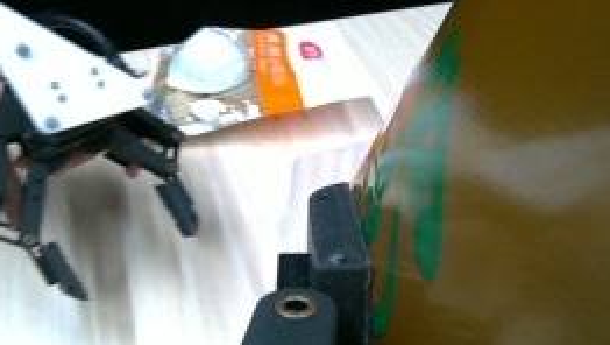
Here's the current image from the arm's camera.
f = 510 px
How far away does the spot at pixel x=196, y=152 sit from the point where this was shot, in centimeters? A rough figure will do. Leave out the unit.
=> 45
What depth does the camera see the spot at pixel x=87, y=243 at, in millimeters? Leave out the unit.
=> 374
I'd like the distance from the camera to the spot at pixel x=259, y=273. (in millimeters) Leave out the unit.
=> 361
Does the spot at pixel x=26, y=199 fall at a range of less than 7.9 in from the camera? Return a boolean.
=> false
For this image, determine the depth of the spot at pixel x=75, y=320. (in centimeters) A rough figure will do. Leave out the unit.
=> 33
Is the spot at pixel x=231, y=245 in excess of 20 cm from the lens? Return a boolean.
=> true
